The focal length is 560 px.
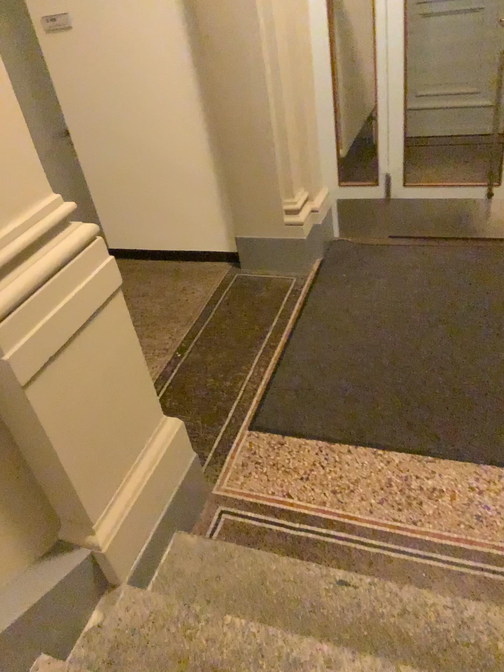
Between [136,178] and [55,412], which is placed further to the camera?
[136,178]

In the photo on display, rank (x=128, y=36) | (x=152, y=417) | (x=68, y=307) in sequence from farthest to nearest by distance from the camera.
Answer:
(x=128, y=36)
(x=152, y=417)
(x=68, y=307)

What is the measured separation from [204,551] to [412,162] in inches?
135

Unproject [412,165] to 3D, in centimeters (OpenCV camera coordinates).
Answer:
(126, -127, 435)

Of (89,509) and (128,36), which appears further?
(128,36)

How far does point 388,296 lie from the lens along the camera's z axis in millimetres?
3619

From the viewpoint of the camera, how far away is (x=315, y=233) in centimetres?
400

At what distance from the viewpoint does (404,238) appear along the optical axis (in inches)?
163

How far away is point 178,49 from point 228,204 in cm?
105

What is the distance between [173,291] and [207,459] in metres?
1.71

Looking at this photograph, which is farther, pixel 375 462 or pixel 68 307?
pixel 375 462

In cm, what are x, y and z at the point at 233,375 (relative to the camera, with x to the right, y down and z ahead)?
(-10, 27, 323)

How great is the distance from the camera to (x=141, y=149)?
399 cm

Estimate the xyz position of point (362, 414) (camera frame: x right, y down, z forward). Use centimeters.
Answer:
(56, 43, 281)

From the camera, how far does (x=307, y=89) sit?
3.61 meters

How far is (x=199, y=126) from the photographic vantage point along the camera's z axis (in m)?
3.74

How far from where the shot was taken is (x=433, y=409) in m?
2.76

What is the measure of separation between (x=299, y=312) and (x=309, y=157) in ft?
3.61

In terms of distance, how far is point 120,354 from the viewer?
194 centimetres

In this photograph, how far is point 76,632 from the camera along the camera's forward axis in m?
1.80

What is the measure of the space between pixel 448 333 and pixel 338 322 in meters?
0.65

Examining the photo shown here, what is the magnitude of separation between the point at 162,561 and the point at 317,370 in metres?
1.40

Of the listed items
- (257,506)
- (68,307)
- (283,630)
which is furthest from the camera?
(257,506)
